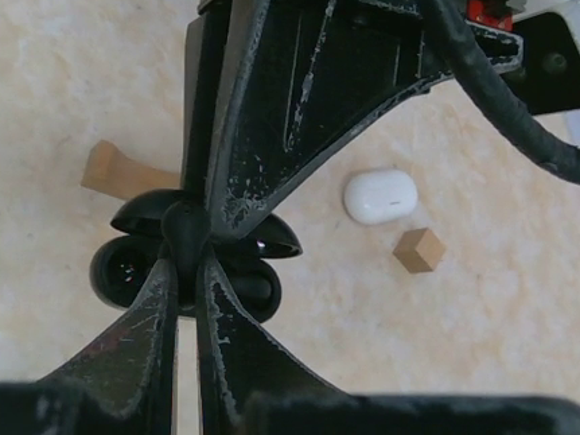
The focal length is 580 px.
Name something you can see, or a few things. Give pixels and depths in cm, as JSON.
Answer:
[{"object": "black charging case", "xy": [119, 272], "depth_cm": 18.2}, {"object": "closed white case", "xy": [380, 195], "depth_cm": 46.0}, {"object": "small wooden cube", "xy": [417, 251], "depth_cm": 47.2}, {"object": "tan wooden block", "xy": [115, 170], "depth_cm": 34.5}, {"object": "small black earbud", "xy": [179, 224], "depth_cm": 14.0}]

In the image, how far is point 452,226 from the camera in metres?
0.535

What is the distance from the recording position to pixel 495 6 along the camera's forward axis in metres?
0.203

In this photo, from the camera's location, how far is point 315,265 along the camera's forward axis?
1.453ft

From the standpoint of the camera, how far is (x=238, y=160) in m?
0.176

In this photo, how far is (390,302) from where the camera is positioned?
48.0 cm

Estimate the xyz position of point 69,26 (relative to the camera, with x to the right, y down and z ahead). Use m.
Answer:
(-0.145, -0.126, 0.362)

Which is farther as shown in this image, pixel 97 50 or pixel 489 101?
pixel 97 50

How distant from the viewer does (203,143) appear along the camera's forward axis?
197 mm

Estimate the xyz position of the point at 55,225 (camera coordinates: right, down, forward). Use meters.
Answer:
(-0.142, 0.005, 0.337)

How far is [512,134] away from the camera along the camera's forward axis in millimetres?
150

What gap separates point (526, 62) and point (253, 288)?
0.469ft

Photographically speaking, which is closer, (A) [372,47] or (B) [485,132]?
(A) [372,47]

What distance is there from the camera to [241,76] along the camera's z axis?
0.167 m

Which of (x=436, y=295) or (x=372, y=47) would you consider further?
(x=436, y=295)

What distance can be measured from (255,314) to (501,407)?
169 mm

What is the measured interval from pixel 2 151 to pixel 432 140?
1.209ft

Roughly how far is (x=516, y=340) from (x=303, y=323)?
233mm
